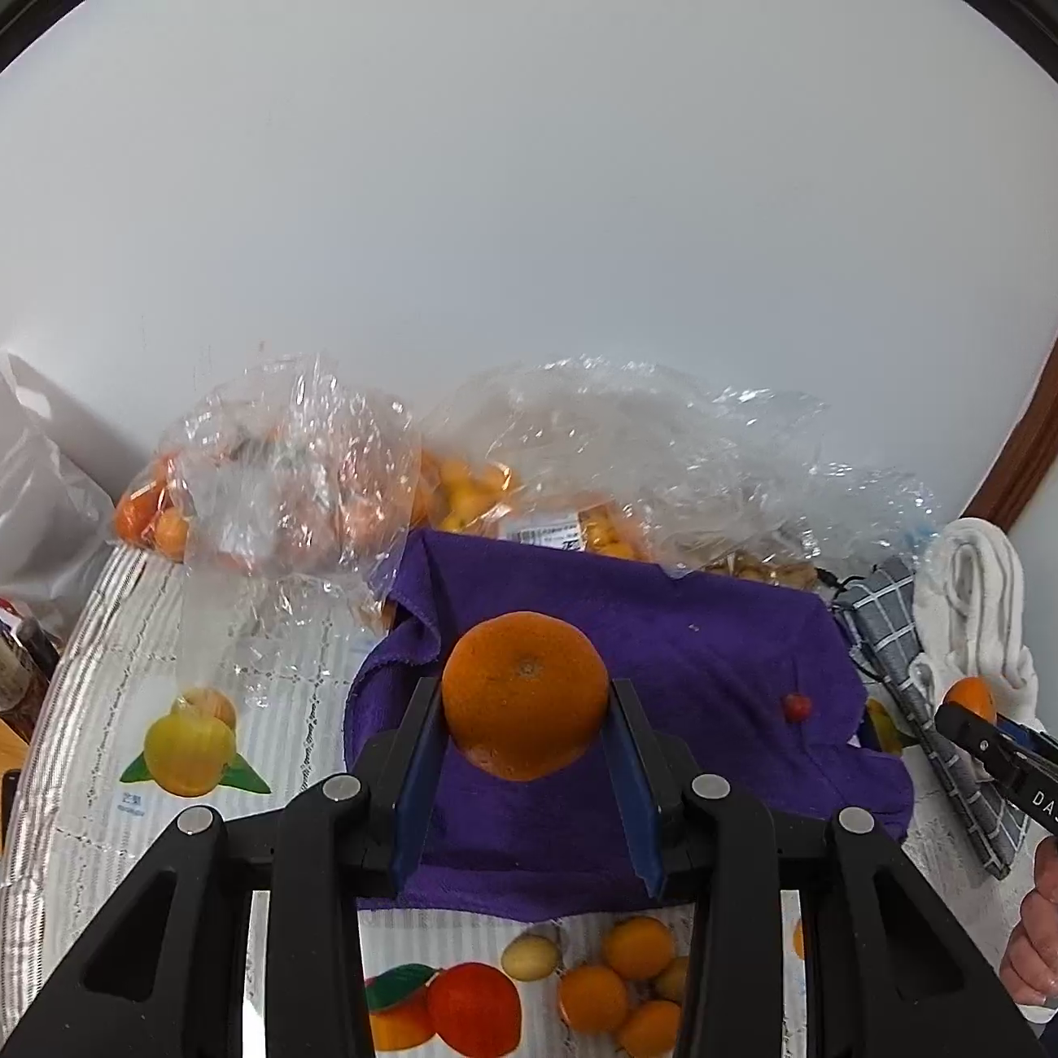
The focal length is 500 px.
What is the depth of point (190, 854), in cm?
5.5
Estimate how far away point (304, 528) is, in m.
0.280
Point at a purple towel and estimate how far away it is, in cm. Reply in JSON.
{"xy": [710, 652], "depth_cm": 33.4}
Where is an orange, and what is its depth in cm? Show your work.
Pixel: (525, 684)
Edges: (447, 723), (604, 665)
Size in the image = √((604 − 447)² + (723 − 665)²) = 167 px
Physical size ≈ 3.7 cm
Distance = focal length × physical size / size in the image = 500 × 3.7 / 167 = 11.1 cm
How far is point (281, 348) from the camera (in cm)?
33.0
